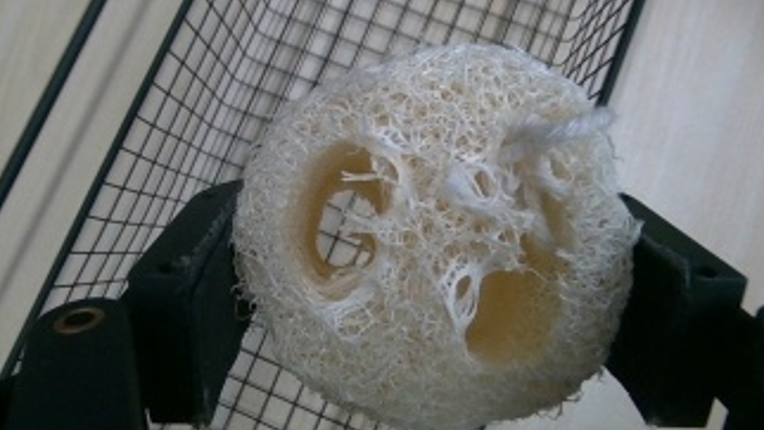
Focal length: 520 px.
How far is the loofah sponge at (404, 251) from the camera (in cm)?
6.7
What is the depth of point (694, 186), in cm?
24.6
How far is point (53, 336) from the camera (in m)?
0.062
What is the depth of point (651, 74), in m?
0.252
